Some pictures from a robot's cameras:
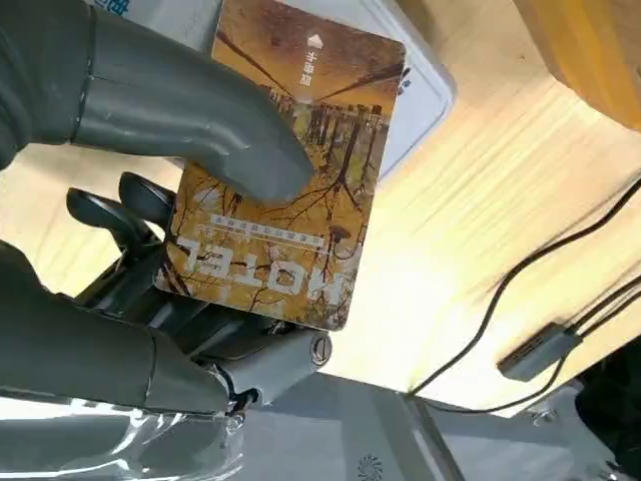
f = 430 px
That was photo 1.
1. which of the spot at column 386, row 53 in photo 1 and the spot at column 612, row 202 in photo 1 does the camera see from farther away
spot at column 612, row 202 in photo 1
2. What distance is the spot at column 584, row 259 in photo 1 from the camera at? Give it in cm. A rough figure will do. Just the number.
35
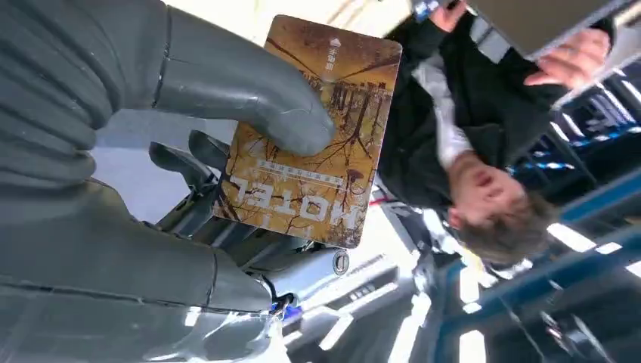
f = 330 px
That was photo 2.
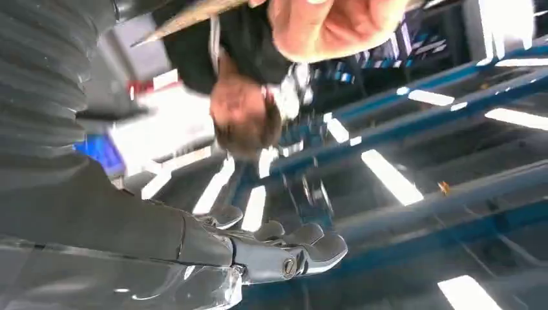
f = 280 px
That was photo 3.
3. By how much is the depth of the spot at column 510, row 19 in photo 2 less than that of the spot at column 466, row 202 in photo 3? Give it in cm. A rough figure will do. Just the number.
196
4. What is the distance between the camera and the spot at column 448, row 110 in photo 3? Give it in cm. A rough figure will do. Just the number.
375
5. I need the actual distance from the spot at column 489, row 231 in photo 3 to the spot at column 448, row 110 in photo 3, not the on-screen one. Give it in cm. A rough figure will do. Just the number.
222
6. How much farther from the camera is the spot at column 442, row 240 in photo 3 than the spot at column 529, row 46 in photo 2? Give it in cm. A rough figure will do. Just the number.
181
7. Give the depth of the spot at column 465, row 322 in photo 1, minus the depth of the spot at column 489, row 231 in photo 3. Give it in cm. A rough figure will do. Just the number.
-168
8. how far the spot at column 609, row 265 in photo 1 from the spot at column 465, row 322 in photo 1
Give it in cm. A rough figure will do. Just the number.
13
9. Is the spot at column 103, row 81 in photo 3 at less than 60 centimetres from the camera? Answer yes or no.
No
